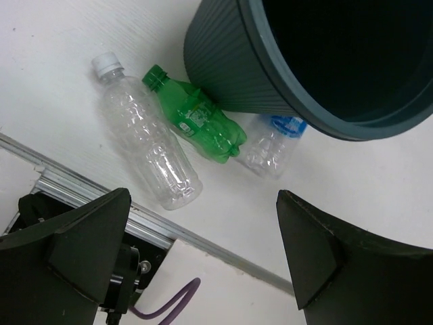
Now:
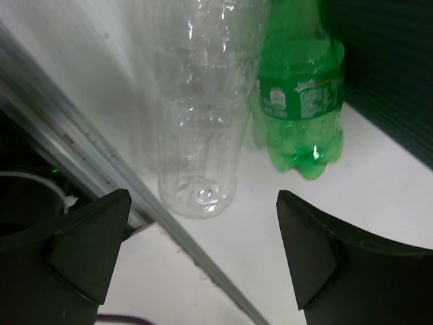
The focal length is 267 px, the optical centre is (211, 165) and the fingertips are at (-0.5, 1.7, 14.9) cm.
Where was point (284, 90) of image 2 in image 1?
[183, 121]
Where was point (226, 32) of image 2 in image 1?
[141, 111]
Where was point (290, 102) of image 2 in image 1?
[189, 124]
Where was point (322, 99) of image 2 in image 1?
[201, 114]
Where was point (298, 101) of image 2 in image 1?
[191, 122]
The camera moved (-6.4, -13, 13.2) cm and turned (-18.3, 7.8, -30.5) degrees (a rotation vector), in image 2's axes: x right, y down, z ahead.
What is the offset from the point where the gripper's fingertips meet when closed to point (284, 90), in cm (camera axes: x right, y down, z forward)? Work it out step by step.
In image 1: (183, 121)
Lens distortion: small
Without the rotation = (183, 121) rotated by (18.3, -7.8, 30.5) degrees = (196, 7)
Parallax in x = 196 − 284 = -88 px
Pixels from centre = 196 − 211 = -15 px
Depth = (focal length × move right − pixels from centre × move ahead) ÷ parallax = (267 × (-6.4) − (-15) × 13.2) ÷ (-88) = (-1708.8 − (-198)) ÷ (-88) = -1510.8 ÷ (-88) = 17.2 cm
Right of the camera = (x − centre x) × depth ÷ focal length = (284 − 211) × 17.2 ÷ 267 = 4.7 cm
Down from the camera = (y − centre y) × depth ÷ focal length = (90 − 165) × 17.2 ÷ 267 = -4.8 cm
From the fingertips = (right, down, depth) − fingertips = (4.7, -4.8, 17.2) − (-0.5, 1.7, 14.9) = (5.2, -6.5, 2.3) cm
Is that point where the fingertips would close? no
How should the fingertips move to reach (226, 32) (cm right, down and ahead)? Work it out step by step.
In image 1: (141, 111)
Lens distortion: small
Without the rotation = (141, 111) rotated by (18.3, -7.8, 30.5) degrees = (158, -34)
Parallax in x = 158 − 226 = -68 px
Pixels from centre = 158 − 211 = -53 px
Depth = (focal length × move right − pixels from centre × move ahead) ÷ parallax = (267 × (-6.4) − (-53) × 13.2) ÷ (-68) = (-1708.8 − (-699.6)) ÷ (-68) = -1009.2 ÷ (-68) = 14.8 cm
Right of the camera = (x − centre x) × depth ÷ focal length = (226 − 211) × 14.8 ÷ 267 = 0.8 cm
Down from the camera = (y − centre y) × depth ÷ focal length = (32 − 165) × 14.8 ÷ 267 = -7.4 cm
From the fingertips = (right, down, depth) − fingertips = (0.8, -7.4, 14.8) − (-0.5, 1.7, 14.9) = (1.3, -9.1, -0.1) cm
Is that point where the fingertips would close? no
